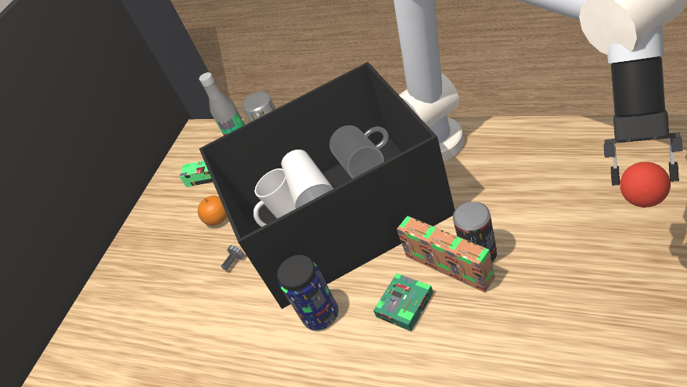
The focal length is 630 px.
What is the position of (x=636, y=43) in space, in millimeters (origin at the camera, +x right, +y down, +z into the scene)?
(391, -200, 847)

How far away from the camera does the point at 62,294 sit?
1403 millimetres

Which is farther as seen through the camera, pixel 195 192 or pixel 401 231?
pixel 195 192

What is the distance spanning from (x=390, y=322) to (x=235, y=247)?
0.389m

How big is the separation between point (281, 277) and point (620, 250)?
605 mm

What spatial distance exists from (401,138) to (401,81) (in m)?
1.550

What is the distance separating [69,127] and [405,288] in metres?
0.821

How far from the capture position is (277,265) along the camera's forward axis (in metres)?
1.177

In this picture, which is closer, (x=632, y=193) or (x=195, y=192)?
(x=632, y=193)

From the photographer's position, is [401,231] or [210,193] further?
[210,193]

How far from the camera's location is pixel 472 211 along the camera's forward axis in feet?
3.707

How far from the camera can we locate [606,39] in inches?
34.73

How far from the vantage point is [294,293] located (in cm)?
110.7

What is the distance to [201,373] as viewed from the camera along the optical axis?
1210 mm

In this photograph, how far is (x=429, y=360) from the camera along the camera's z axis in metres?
1.096

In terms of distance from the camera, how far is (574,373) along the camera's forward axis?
1012 millimetres

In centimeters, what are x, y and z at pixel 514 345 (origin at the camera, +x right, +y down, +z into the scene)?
(28.9, 25.5, 107.2)
